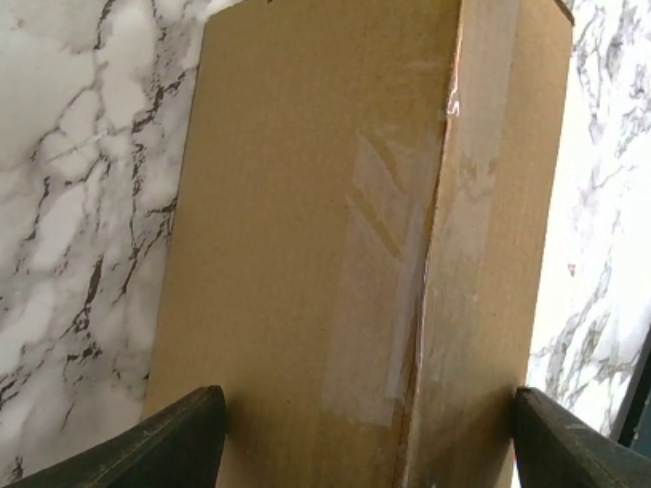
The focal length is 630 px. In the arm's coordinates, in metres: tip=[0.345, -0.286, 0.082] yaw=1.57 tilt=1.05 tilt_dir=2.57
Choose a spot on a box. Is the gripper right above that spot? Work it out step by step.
Box: at (357, 250)
Going straight down, the gripper lands at: (364, 401)
Gap right in the picture ≈ -0.015 m
Gap up in the picture ≈ 0.034 m
Picture right, in the arm's axes = (cos(yaw), sin(yaw)) = (cos(1.57), sin(1.57)) = (0.001, 1.000)
Picture up, in the arm's axes = (-sin(yaw), cos(yaw)) = (-1.000, 0.001)
Move = gap right × picture right + gap up × picture up = -0.015 × (0.001, 1.000) + 0.034 × (-1.000, 0.001) = (-0.034, -0.015) m
Goal = tip + move = (0.345, -0.286) + (-0.034, -0.015) = (0.311, -0.301) m
Length of the move = √((-0.034)² + (-0.015)²) = 0.037 m
Lined up (within 0.02 m)? 0.037 ≥ 0.02, so no
